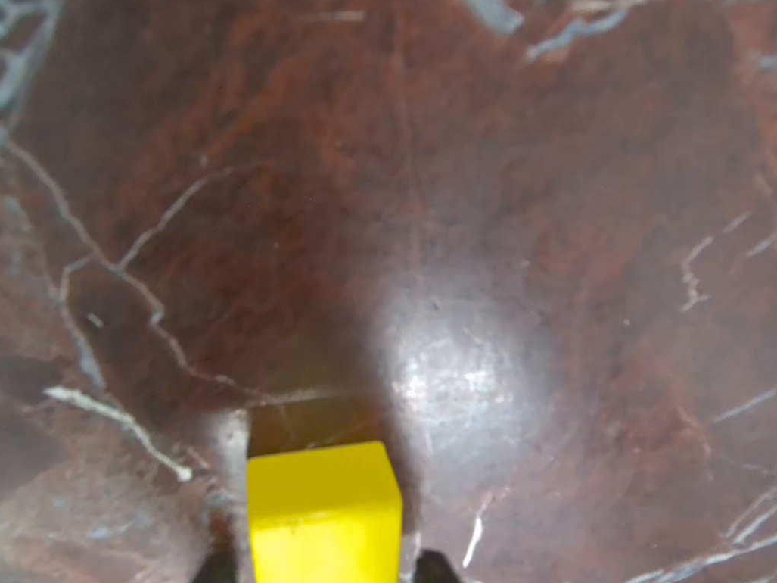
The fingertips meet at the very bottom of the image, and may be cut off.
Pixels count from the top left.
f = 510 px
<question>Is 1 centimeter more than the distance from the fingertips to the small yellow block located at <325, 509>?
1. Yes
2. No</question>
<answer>2.</answer>
